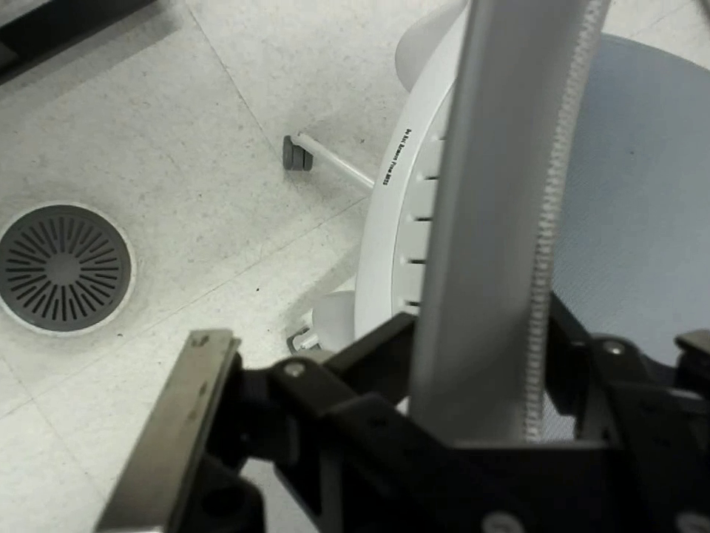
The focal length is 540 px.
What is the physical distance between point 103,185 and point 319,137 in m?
0.406

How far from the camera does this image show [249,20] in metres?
1.032

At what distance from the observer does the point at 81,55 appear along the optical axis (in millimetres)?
993

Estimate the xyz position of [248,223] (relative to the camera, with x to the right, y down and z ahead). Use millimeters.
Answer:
(-203, -83, 1051)

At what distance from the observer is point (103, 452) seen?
1030 mm

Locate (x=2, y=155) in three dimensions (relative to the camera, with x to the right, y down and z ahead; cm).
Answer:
(-62.1, -19.7, 98.3)

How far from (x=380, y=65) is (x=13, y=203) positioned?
721mm

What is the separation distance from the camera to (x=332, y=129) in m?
1.064

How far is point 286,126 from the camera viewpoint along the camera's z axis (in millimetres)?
1052

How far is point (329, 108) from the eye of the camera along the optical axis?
106.2 cm

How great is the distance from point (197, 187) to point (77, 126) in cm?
23.1

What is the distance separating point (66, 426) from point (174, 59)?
70.4 centimetres

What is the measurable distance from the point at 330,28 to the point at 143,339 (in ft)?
2.272

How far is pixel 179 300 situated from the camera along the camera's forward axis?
3.410ft

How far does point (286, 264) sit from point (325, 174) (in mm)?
192

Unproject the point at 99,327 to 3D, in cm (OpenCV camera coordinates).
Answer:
(-47.0, 11.3, 102.0)

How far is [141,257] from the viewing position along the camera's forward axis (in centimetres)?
102.6

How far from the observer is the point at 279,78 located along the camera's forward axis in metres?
1.045
